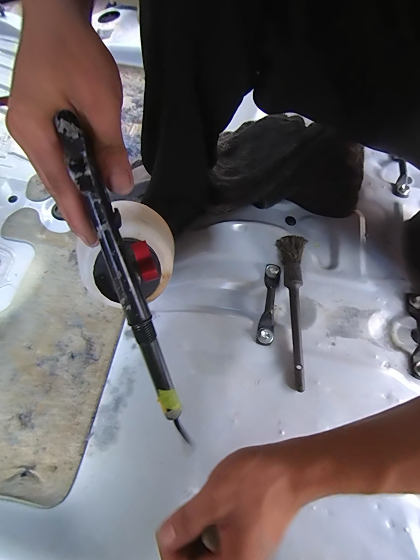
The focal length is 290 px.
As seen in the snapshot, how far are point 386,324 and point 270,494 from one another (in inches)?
12.48

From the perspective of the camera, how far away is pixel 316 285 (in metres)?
0.441

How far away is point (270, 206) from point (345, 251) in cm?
14.3

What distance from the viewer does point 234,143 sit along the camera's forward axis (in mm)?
488

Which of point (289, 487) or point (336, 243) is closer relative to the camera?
point (289, 487)

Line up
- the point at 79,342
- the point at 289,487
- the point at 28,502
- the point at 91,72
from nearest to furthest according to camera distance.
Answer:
the point at 91,72, the point at 289,487, the point at 28,502, the point at 79,342

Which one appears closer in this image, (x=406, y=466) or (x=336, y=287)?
(x=406, y=466)

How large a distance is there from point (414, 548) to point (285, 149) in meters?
0.526

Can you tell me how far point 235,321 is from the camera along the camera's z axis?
16.33 inches

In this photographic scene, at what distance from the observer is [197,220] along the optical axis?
1.692ft

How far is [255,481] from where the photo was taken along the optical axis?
0.712 feet

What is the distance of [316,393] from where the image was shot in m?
0.370

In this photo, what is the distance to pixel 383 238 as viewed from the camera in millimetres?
491

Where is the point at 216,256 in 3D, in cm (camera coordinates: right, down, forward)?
(1.1, -3.8, 48.0)

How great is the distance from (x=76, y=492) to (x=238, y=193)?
19.25 inches

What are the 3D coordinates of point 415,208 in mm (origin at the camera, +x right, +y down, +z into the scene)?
(380, -132, 533)

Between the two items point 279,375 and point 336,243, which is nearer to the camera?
point 279,375

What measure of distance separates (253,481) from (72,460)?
31.6 cm

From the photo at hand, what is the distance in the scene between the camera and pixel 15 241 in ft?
1.800

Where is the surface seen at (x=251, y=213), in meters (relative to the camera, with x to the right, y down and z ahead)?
(0.072, -0.114, 0.495)

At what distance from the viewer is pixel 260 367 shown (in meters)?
0.382

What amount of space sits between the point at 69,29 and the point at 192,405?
1.210 ft

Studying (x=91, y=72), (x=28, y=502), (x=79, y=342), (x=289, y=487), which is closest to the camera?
(x=91, y=72)
